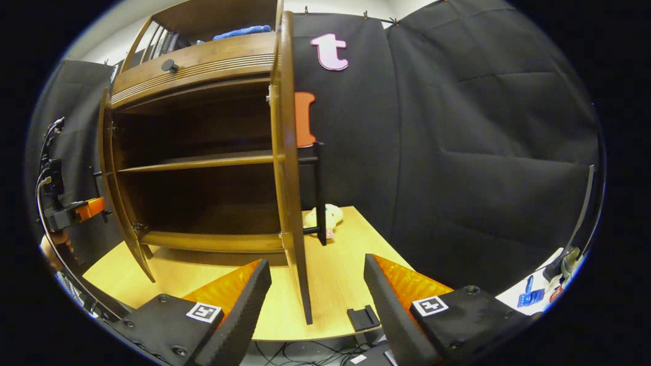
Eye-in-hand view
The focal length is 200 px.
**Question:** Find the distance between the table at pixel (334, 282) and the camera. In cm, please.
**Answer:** 48.5

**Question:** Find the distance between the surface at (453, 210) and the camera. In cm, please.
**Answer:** 75.7

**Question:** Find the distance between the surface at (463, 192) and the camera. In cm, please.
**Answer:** 70.6

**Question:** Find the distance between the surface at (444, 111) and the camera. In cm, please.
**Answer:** 74.7

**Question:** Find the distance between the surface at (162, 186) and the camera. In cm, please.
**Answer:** 64.3

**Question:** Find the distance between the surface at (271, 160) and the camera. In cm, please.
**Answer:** 45.1

